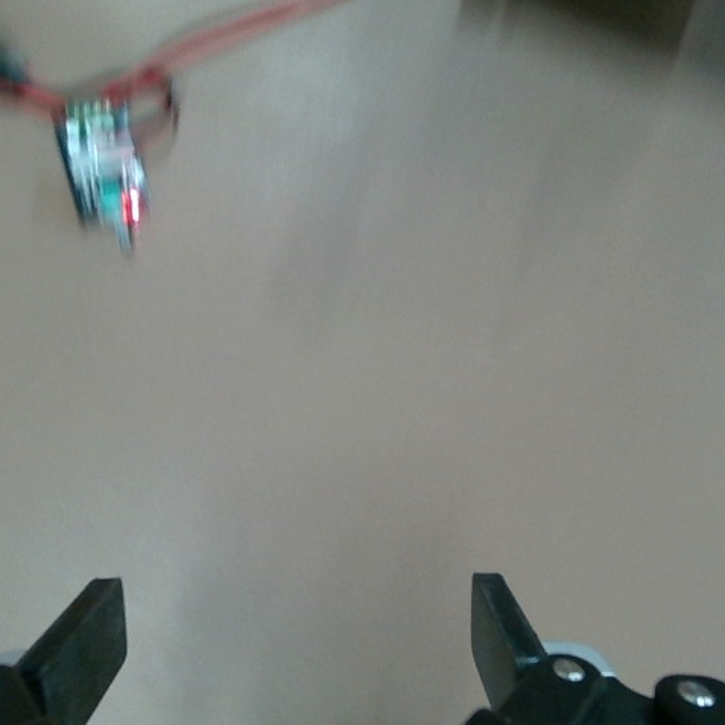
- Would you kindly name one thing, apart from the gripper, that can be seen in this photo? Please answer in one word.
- Wires
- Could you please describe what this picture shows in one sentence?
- Two black gripper fingers are open above a plain greyish-beige surface, with a blurry small circuit board and red and dark wires at the upper left and a dark brownish shape at the top right.
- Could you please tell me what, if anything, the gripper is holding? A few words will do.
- Nothing; the gripper is empty.
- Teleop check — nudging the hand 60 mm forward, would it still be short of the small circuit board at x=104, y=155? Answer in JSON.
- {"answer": true}
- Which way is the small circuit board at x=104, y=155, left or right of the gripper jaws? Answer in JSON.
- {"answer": "left"}
